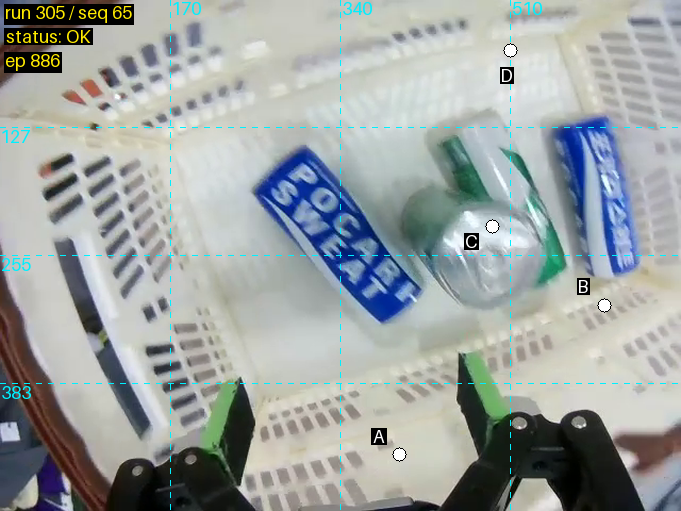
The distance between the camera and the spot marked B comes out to 269 mm.
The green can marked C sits 162 mm from the camera.
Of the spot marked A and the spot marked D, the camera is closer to the spot marked A.
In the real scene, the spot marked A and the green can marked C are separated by 134 mm, point to point.
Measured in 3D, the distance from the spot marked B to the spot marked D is 226 mm.
